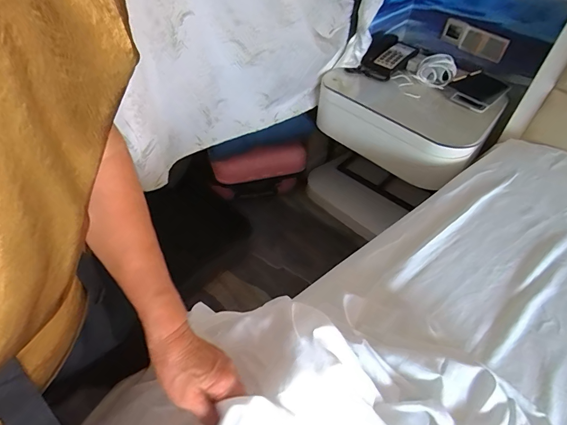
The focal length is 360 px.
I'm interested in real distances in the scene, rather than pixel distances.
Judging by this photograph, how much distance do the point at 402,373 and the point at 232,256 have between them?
3.050 ft

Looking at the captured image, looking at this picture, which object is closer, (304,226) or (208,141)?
(208,141)

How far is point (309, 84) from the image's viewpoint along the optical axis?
1342mm

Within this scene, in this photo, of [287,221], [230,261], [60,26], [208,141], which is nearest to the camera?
[60,26]

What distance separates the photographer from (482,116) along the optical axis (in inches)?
51.78

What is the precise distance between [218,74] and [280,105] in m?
0.307

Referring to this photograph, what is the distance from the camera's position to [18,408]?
0.308 meters

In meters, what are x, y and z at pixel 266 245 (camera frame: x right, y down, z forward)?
(-0.072, 0.136, 1.485)

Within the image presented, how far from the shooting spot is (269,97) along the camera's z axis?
1.258 metres

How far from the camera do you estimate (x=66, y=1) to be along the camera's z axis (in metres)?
0.182

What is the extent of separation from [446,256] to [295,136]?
91.3 cm

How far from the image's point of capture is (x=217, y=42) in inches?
39.42

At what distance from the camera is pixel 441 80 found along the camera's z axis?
1.373 m

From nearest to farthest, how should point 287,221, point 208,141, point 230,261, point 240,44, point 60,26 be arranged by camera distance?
point 60,26 → point 240,44 → point 208,141 → point 230,261 → point 287,221

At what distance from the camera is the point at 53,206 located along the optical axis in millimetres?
221

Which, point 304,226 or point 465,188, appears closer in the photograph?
point 465,188

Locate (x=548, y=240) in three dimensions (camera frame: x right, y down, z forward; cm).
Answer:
(68.4, 7.2, 94.0)

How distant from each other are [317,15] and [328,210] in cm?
78.3

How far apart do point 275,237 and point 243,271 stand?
238 millimetres

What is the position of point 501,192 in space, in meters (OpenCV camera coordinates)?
(0.630, -0.058, 1.053)

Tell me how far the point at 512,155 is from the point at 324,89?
68.0cm

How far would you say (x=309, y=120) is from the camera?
1545 millimetres

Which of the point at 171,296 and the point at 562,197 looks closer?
the point at 171,296
